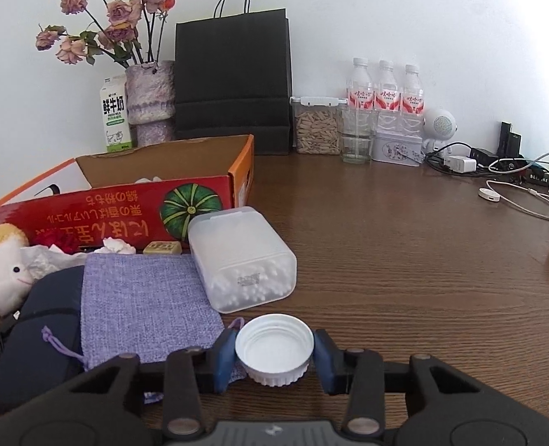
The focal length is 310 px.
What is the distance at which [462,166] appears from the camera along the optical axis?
1.821 ft

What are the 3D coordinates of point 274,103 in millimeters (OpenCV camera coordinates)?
(-1, -250, 608)

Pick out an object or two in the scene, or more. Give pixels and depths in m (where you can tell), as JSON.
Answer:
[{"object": "red open box", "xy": [126, 209], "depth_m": 0.266}, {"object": "white ribbed cap", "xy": [274, 347]}]

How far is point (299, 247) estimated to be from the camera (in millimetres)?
288

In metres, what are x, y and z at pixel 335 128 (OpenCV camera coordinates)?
(0.128, -0.202, 0.622)

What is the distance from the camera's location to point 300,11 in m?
0.604

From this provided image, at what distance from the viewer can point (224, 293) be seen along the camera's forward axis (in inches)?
7.77

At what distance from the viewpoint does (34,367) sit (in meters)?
0.119

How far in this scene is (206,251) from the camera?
210 millimetres

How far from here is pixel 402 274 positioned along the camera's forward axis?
242mm

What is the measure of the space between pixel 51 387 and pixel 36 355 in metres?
0.027

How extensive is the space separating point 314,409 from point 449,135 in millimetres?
698

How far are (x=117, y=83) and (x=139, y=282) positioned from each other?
0.668m

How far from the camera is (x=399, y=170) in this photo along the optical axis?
553mm

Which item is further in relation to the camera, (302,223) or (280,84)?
(280,84)

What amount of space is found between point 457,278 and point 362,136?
1.370ft

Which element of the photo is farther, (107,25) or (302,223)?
(107,25)

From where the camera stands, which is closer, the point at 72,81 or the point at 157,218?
the point at 157,218
